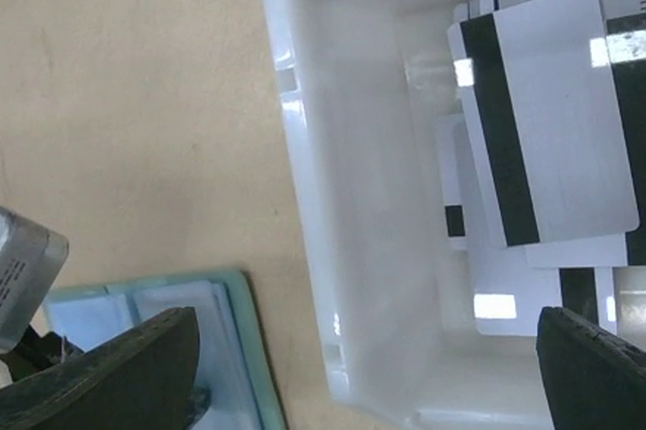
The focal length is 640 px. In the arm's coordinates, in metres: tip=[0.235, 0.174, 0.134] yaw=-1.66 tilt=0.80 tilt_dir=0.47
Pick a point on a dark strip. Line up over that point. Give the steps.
Dark strip: pixel (479, 34)
Spot straight below the gripper: (505, 244)
Error right in the image ≈ -0.011 m
Error up in the image ≈ 0.077 m
Image right, in the arm's axes = (cos(yaw), sin(yaw)) = (cos(-1.66), sin(-1.66)) = (-0.089, -0.996)
Image up, in the arm's axes = (-sin(yaw), cos(yaw)) = (0.996, -0.089)
Move = error right × image right + error up × image up = -0.011 × (-0.089, -0.996) + 0.077 × (0.996, -0.089) = (0.078, 0.004) m
Goal = tip + move = (0.235, 0.174) + (0.078, 0.004) = (0.313, 0.178) m
Length of the move = √(0.078² + 0.004²) = 0.078 m
Lined up before moving (within 0.02 m)? 0.078 ≥ 0.02, so no
